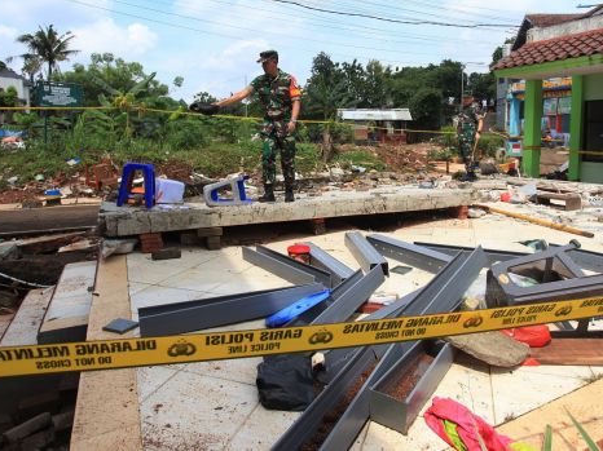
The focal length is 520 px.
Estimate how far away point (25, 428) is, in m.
3.094
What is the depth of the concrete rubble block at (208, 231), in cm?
552.7
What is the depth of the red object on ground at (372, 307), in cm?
387.7
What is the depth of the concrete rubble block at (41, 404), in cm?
344.1
